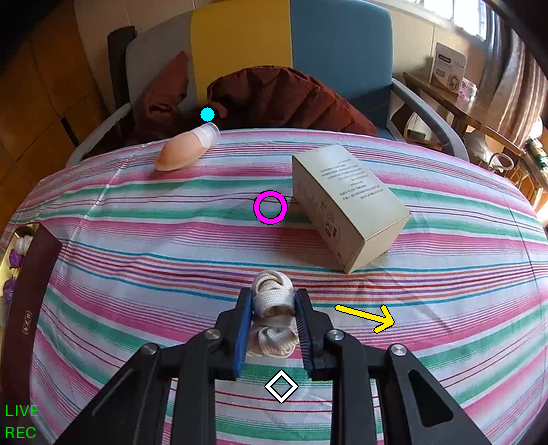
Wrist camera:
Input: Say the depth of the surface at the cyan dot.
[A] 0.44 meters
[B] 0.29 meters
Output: A
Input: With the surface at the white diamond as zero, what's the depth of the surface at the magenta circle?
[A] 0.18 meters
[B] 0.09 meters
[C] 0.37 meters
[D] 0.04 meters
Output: B
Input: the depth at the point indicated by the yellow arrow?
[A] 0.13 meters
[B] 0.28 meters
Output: A
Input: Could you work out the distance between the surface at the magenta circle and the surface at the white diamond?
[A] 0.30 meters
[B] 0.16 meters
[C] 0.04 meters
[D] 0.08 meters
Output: B
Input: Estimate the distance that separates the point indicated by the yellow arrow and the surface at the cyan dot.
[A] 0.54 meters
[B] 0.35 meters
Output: A
